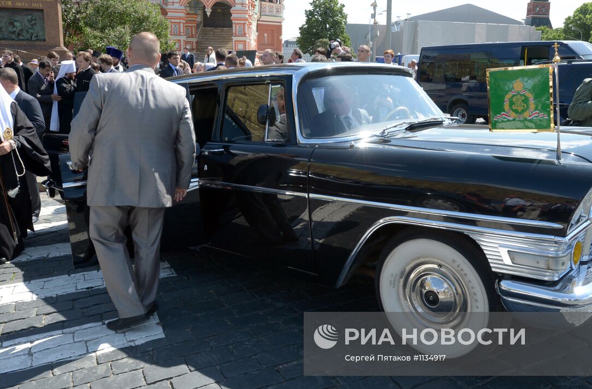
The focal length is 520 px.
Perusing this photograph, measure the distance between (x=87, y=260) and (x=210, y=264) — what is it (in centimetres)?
112

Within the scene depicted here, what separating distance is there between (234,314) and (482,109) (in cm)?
1197

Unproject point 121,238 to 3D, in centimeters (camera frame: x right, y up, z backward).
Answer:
(-127, -32, -383)

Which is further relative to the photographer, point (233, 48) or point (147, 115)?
point (233, 48)

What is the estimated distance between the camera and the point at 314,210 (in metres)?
3.59

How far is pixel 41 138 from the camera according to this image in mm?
7014

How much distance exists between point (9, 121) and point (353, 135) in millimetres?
3787

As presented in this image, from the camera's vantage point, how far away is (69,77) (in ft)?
32.4

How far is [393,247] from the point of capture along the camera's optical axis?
3.29 metres

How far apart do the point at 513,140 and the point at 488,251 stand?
3.29 feet

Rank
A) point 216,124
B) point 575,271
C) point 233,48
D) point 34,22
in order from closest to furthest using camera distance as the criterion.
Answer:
point 575,271 → point 216,124 → point 34,22 → point 233,48

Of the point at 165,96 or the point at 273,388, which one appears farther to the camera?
the point at 165,96

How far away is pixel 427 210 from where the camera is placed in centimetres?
301

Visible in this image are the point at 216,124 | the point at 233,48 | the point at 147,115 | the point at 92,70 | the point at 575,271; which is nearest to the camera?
the point at 575,271

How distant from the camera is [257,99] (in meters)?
4.22

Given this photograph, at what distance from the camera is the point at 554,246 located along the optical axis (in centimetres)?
262

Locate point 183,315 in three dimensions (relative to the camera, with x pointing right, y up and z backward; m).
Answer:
(-0.85, -0.93, -4.02)

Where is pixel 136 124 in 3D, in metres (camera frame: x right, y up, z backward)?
(-1.10, 0.48, -3.61)

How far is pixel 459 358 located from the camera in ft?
10.5

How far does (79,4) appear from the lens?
33840 mm

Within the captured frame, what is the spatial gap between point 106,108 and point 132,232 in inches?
36.6

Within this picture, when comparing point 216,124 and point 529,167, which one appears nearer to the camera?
point 529,167

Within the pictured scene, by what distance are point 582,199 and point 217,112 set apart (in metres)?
2.95
